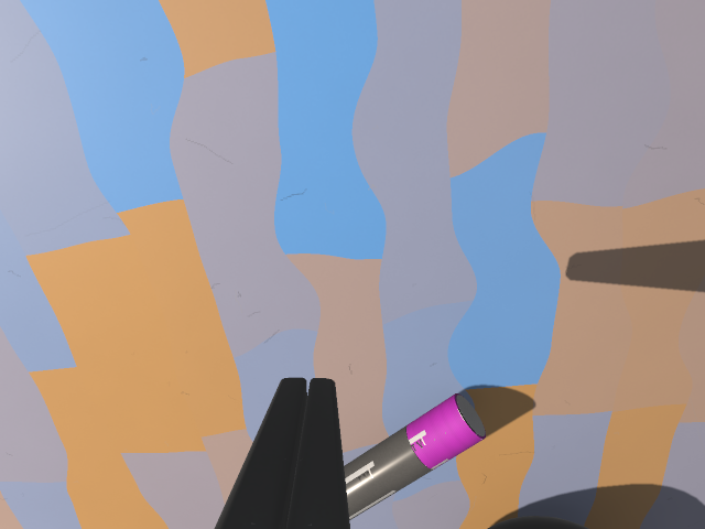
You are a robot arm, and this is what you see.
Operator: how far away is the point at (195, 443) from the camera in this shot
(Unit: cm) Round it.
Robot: 20 cm.
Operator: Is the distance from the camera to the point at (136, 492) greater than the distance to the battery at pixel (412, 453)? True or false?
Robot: True.
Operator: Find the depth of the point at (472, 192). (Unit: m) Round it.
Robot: 0.16 m.
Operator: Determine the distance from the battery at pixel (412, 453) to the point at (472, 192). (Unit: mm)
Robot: 95 mm.
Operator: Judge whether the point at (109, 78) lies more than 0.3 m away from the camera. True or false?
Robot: False.
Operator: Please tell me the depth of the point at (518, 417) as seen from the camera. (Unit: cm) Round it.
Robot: 20 cm.
